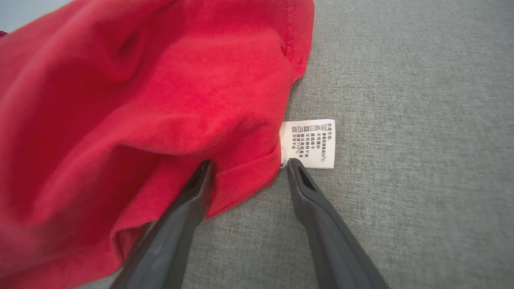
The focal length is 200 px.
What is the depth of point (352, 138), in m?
0.09
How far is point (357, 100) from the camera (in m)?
0.10
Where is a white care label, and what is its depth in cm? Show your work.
Pixel: (307, 135)
Edge pixels: (280, 143), (335, 143)
Span in the image = 335 − 280 = 55 px
True span ≈ 2.6 cm
Distance = focal length × true span ÷ span in the image = 200 × 2.6 ÷ 55 = 9.5 cm
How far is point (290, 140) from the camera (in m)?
0.10
